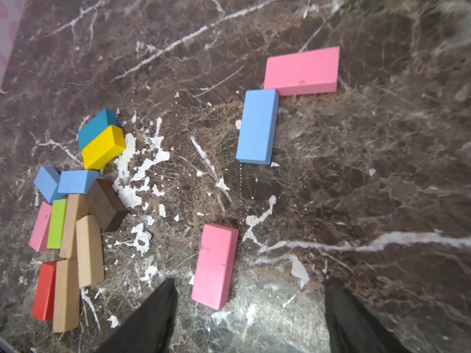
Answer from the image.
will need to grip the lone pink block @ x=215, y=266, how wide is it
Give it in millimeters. 32 millimeters
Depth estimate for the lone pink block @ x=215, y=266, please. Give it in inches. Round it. 7 inches
